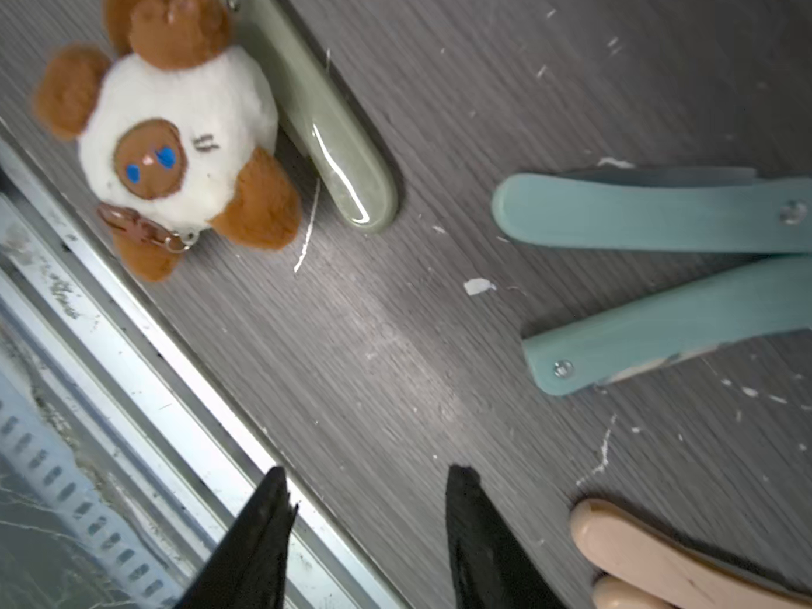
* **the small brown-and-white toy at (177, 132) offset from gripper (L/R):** 6.3 centimeters left
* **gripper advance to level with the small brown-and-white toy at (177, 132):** 6.1 centimeters
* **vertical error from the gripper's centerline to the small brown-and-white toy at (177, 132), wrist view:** 6.7 centimeters up
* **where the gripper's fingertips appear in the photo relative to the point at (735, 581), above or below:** above
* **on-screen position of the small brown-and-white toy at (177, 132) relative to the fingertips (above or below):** above
